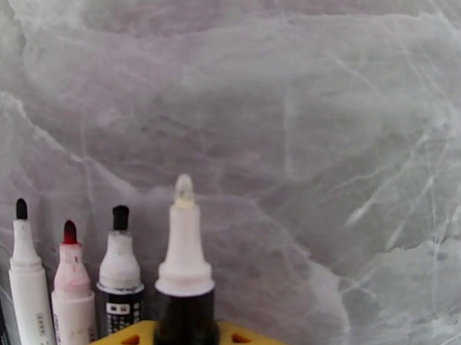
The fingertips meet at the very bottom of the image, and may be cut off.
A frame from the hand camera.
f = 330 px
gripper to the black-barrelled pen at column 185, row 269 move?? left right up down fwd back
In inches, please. left: 0.1, up: 1.3, back: 0.2
